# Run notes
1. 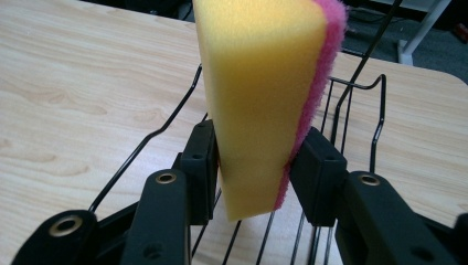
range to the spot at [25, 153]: 204 millimetres
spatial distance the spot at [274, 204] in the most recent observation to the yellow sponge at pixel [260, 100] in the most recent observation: 67 millimetres
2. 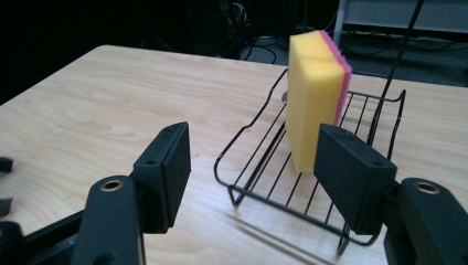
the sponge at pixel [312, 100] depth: 174 millimetres
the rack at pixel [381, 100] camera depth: 298 millimetres
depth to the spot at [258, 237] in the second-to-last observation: 170 millimetres
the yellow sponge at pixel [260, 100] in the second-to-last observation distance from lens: 57 millimetres
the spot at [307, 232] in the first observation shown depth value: 173 millimetres
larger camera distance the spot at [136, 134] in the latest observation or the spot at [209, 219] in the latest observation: the spot at [136, 134] in the latest observation
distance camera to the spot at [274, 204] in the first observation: 109 millimetres
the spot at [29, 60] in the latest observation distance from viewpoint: 983 millimetres
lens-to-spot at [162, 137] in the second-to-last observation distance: 218 millimetres
